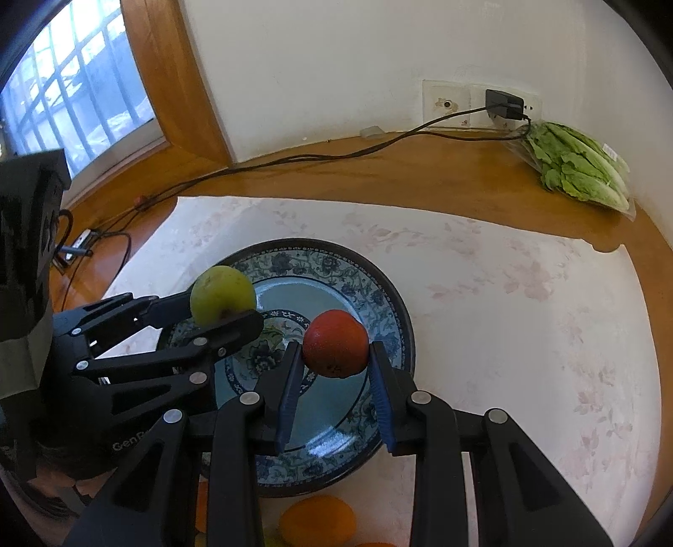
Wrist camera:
- Which object, the yellow-green fruit at (221,293) or the red fruit at (335,338), has more distance to the camera?
= yellow-green fruit
- How wide must the gripper open to fit around the red fruit at (335,338)? In m, please. Roughly is fine. Number only.
= 0.03
- How much distance separates the camera from the plugged charger at (505,105)? In m, please. Roughly is fine. Number only.
= 0.26
- Estimate how far from the lens the blue patterned plate at (300,278) is. In m, please. Roughly is fine. Number only.
= 0.19
